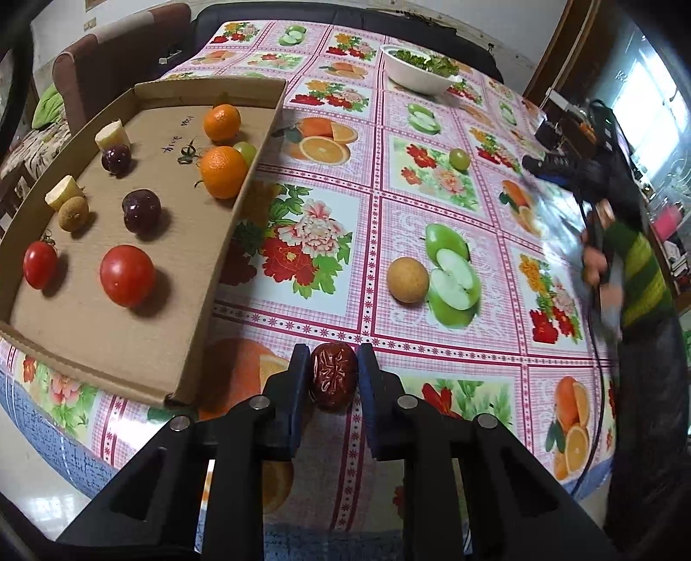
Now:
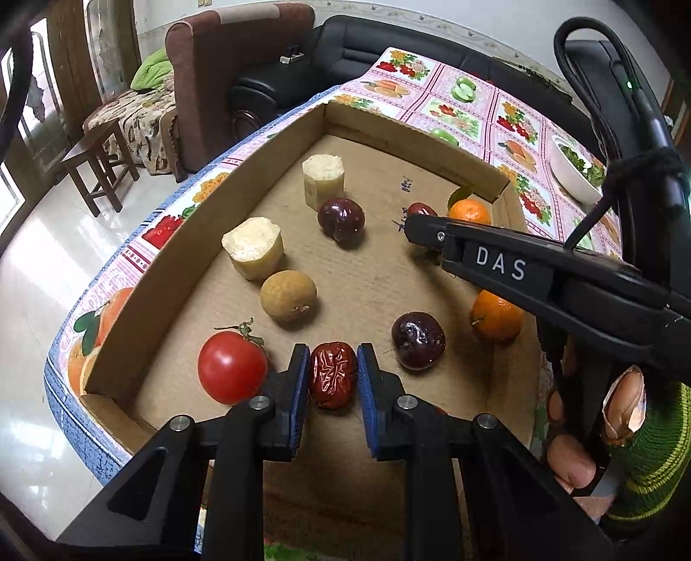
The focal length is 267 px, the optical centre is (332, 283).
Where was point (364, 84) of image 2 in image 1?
[193, 61]
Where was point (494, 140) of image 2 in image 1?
[316, 66]
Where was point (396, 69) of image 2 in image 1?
[228, 39]
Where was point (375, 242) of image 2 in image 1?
[142, 166]
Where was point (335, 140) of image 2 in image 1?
[146, 111]
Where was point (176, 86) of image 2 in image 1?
[68, 112]
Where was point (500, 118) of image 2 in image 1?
[330, 48]
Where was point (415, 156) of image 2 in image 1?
[202, 99]
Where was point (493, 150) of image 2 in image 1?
[308, 73]
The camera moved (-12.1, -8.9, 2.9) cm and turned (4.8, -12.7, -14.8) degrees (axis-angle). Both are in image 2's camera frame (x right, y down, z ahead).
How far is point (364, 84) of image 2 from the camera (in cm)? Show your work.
In image 1: (193, 61)
Lens distortion: too large to triangulate
Depth by eye ≈ 34.3 cm
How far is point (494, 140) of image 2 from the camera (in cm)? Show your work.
In image 1: (316, 66)
Lens distortion: too large to triangulate
Depth by eye ≈ 32.4 cm
